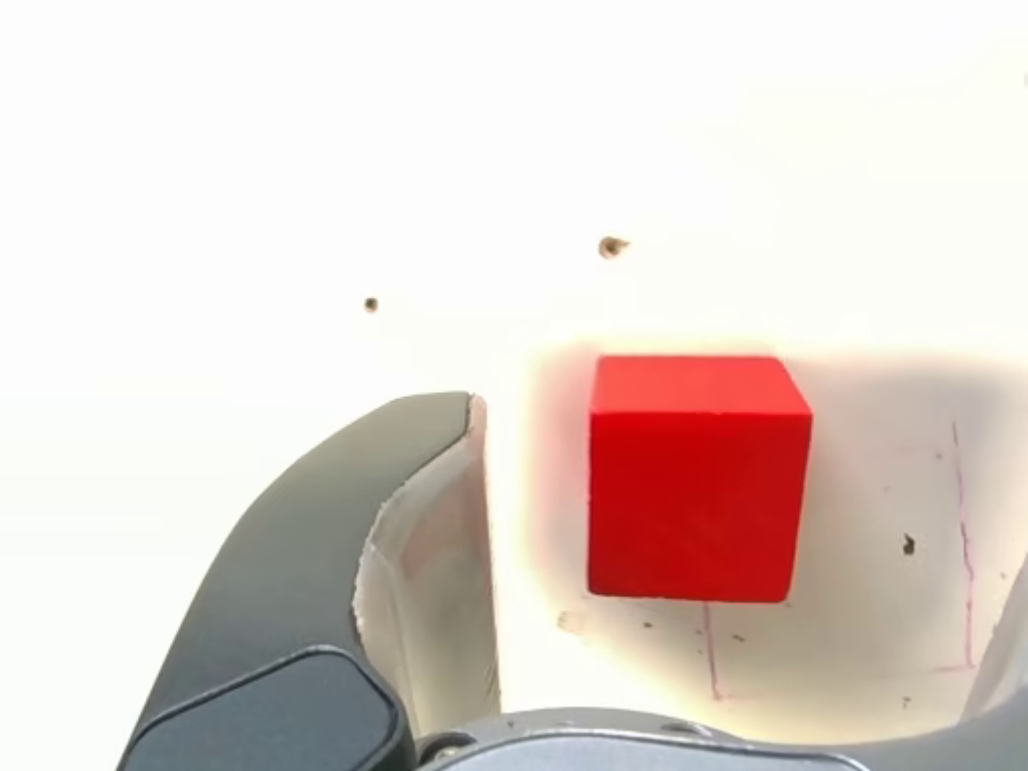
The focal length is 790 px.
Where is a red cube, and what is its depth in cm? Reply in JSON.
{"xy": [698, 477], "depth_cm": 14.8}
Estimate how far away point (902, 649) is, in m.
0.19
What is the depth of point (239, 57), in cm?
16.9
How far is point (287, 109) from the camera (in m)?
0.17
